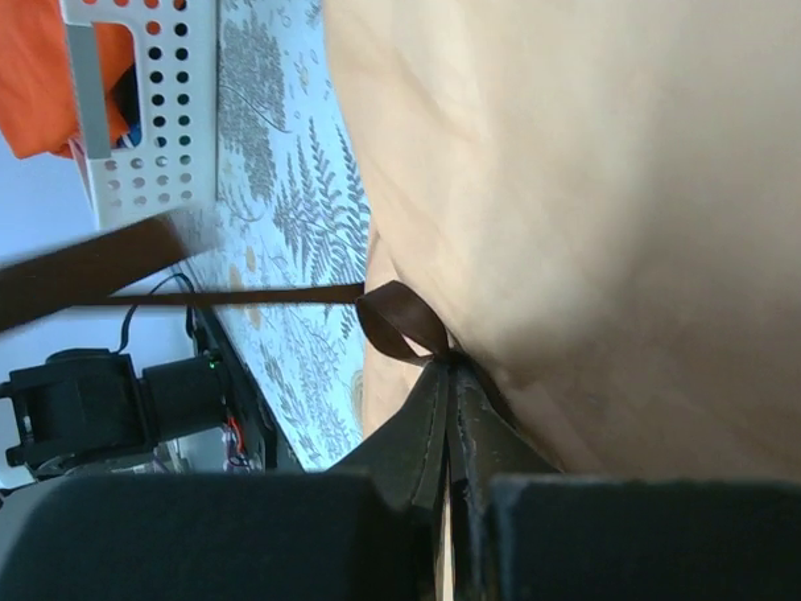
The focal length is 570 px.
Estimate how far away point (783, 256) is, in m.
0.086
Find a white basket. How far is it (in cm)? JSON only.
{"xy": [149, 178], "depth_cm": 39.1}
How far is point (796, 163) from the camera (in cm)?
8.3
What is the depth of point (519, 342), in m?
0.123
